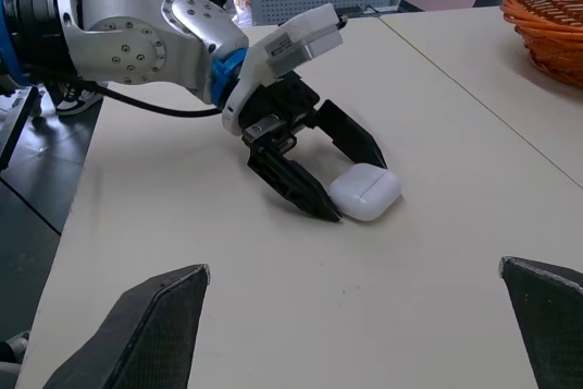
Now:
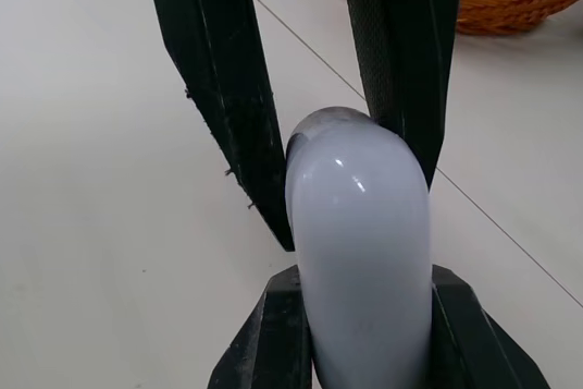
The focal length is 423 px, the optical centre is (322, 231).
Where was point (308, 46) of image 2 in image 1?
[478, 98]
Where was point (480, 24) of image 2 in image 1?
out of view
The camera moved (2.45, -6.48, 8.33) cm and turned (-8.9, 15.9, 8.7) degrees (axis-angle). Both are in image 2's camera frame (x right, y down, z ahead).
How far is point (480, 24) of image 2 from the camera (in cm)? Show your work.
In image 1: out of view, so can't triangulate
Estimated depth ≈ 37.6 cm
